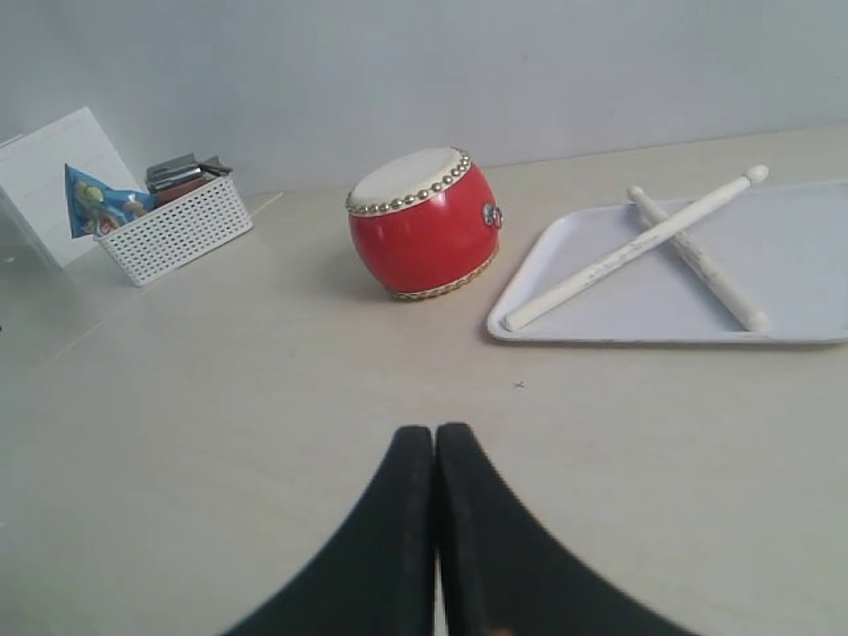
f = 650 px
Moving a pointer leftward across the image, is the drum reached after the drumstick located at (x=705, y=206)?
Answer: yes
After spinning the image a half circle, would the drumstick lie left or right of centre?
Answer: left
